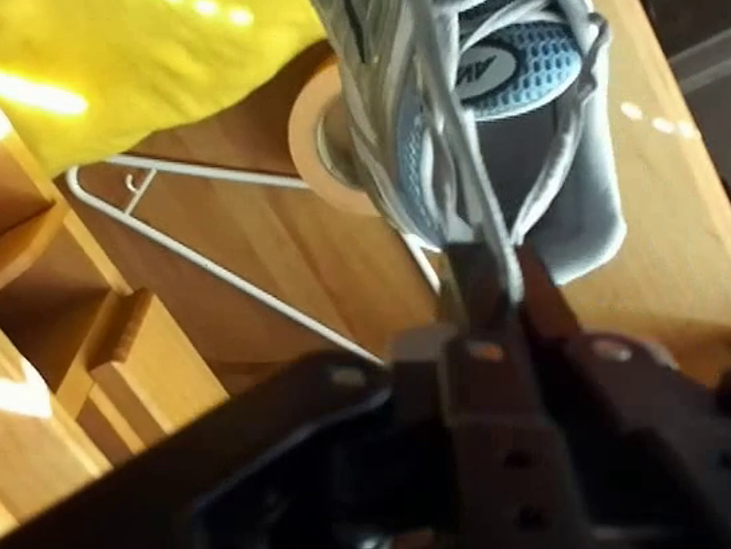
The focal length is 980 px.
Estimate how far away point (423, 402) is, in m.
0.124
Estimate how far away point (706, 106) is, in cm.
127.1
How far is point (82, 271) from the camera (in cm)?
61.2
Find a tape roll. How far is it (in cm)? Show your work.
Location: (319, 137)
Edge pixels: (306, 83), (341, 210)
Apparent size = √((341 - 306)² + (210 - 83)²) = 132 px
Actual size ≈ 9.4 cm
Depth = focal length × actual size / apparent size = 980 × 9.4 / 132 = 69.8 cm
